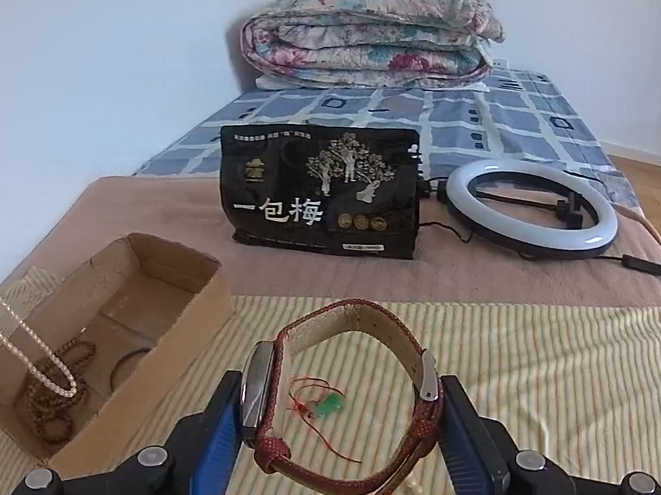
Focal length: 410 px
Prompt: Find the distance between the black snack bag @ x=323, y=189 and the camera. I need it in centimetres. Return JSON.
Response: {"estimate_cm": 44.7}

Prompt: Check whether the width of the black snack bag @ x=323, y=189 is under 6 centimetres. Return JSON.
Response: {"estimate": false}

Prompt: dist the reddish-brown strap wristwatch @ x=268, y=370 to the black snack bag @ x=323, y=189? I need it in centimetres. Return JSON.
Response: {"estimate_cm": 35.5}

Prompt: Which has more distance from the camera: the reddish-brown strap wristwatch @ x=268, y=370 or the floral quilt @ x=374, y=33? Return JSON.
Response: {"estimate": "floral quilt"}

